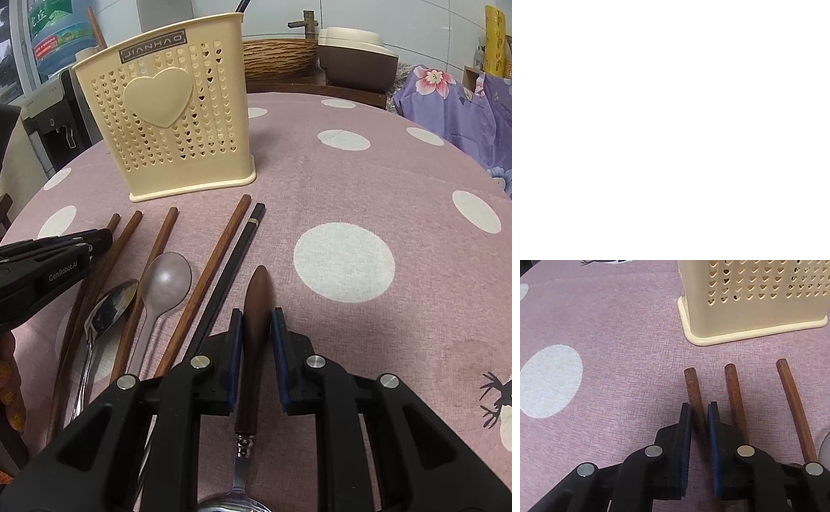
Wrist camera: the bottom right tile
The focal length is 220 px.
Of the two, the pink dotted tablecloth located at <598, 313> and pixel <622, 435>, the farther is the pink dotted tablecloth located at <598, 313>.
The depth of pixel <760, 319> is 6 inches.
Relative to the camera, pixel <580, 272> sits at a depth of 10 inches.
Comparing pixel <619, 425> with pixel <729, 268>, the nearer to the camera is pixel <729, 268>.
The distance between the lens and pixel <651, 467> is 3 inches.
